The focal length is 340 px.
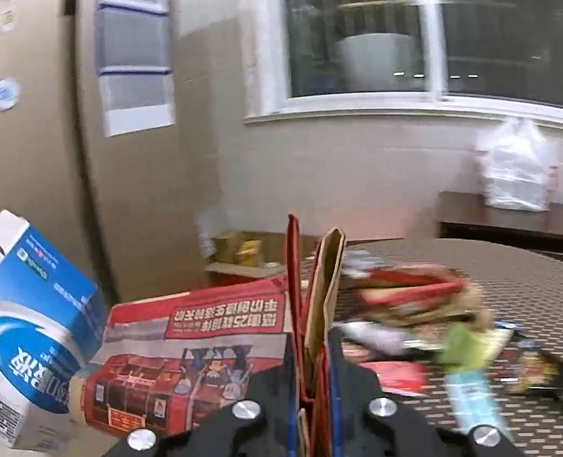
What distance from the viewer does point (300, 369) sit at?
0.303 ft

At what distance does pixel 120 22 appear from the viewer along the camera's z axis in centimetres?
80.5

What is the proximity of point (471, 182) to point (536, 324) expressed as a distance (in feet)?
3.240

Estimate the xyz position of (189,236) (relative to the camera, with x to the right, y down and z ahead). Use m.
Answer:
(-0.342, 0.026, 1.233)

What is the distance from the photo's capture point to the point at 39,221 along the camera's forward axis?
0.681 meters

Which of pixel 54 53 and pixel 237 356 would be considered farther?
pixel 54 53

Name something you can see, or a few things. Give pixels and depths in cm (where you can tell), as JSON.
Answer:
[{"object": "dark sideboard", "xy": [553, 221], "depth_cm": 78.0}, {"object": "large red printed box", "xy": [196, 352], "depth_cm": 15.4}, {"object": "white plastic bag", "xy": [520, 171], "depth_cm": 85.1}, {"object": "tall beige fridge", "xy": [31, 111]}]

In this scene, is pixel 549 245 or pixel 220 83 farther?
pixel 220 83

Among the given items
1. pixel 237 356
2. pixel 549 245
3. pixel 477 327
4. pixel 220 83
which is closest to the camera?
pixel 237 356

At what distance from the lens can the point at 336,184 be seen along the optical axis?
1.381 m

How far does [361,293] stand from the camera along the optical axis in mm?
306

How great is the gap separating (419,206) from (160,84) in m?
1.049

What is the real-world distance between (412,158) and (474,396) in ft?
3.701

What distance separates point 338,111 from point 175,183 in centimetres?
67.6

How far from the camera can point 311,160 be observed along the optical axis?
55.11 inches

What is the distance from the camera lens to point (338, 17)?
1.288m

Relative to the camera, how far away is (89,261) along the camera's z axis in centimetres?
83.0

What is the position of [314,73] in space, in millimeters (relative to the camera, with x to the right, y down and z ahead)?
(138, -708, 1422)
